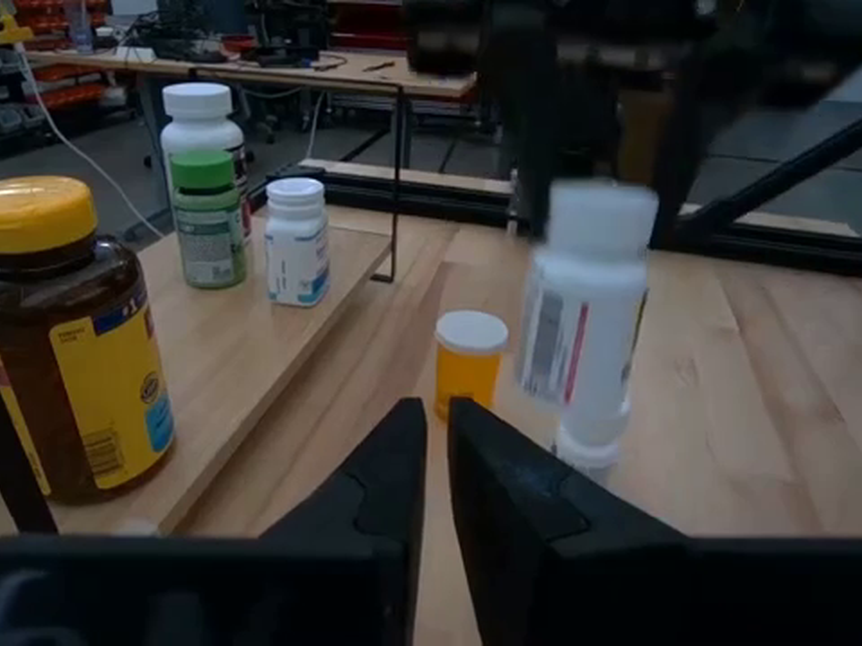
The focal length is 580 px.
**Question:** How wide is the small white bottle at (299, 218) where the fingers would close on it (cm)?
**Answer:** 4.1

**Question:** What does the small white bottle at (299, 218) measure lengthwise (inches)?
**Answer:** 3.6

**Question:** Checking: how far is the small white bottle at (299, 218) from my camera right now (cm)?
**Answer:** 39.6

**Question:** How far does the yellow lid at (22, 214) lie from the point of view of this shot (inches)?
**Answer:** 8.2

